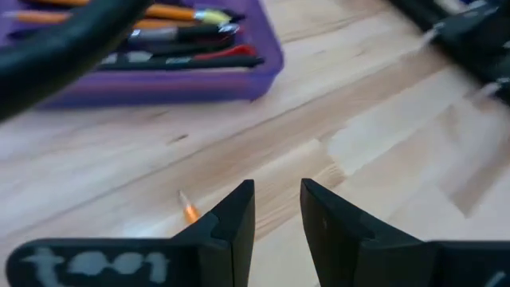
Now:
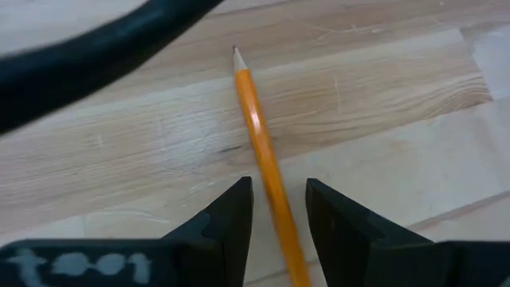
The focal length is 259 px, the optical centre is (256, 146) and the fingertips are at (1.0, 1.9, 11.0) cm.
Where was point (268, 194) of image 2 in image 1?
out of view
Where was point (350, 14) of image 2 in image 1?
[248, 146]
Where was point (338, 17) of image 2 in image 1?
[240, 150]
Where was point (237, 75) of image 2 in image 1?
[185, 209]
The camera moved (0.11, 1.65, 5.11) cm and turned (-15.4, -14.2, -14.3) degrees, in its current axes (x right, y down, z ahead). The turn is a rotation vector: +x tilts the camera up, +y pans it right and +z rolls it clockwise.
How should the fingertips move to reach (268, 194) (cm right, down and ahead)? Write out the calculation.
Same point in image 1: out of view, so can't triangulate
Depth ≈ 9.2 cm
Right of the camera = (x − centre x) × depth ÷ focal length = (268 − 256) × 9.2 ÷ 259 = 0.4 cm
Down from the camera = (y − centre y) × depth ÷ focal length = (194 − 146) × 9.2 ÷ 259 = 1.7 cm
From the fingertips = (right, down, depth) − fingertips = (0.4, 1.7, 9.2) − (1.0, 1.9, 11.0) = (-0.6, -0.2, -1.8) cm
If I closed now, would that point be between the fingertips? yes
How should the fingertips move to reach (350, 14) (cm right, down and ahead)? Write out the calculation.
Same point in image 1: (248, 146)
Lens distortion: small
Corrected for the turn = (248, 146) rotated by (15.4, 14.2, 14.3) degrees = (323, 80)
Shift in y = 80 − 14 = 66 px
Pixels from centre = 80 − 146 = -66 px
Depth = (focal length × move down − pixels from centre × move ahead) ÷ shift = (259 × 1.65 − (-66) × 5.11) ÷ 66 = (427.35 − (-337.26)) ÷ 66 = 764.61 ÷ 66 = 11.6 cm
Right of the camera = (x − centre x) × depth ÷ focal length = (350 − 256) × 11.6 ÷ 259 = 4.2 cm
Down from the camera = (y − centre y) × depth ÷ focal length = (14 − 146) × 11.6 ÷ 259 = -5.9 cm
From the fingertips = (right, down, depth) − fingertips = (4.2, -5.9, 11.6) − (1.0, 1.9, 11.0) = (3.2, -7.8, 0.6) cm
If I closed now, would that point be between the fingertips? no
